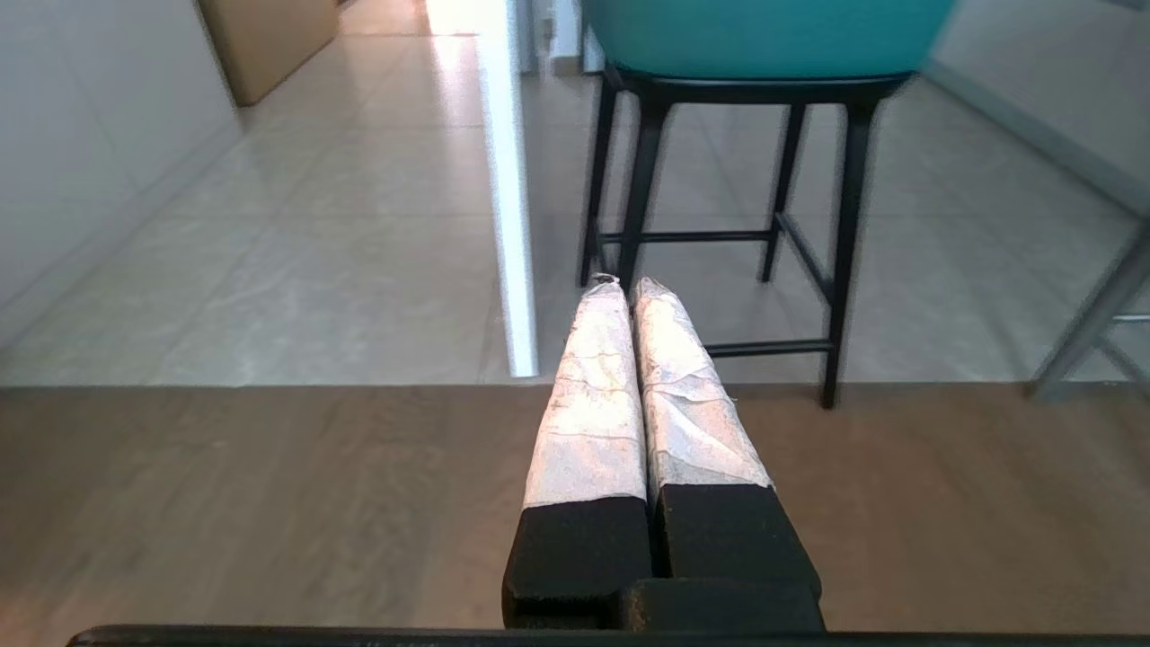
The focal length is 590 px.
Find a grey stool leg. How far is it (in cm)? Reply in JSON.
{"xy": [1124, 279], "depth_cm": 85.1}
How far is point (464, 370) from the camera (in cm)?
107.6
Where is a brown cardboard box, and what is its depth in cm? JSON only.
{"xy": [269, 32], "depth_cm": 223.5}
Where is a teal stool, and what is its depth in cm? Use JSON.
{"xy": [784, 52], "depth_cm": 61.0}
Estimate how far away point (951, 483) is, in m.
0.899
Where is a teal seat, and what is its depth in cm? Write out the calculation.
Location: (685, 39)
Endpoints: (597, 39), (933, 39)
Size in the image = 933 - 597 = 336 px
Actual size ≈ 36.6 cm
Distance = focal length × actual size / size in the image = 590 × 36.6 / 336 = 64.3 cm
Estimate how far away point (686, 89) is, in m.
0.649
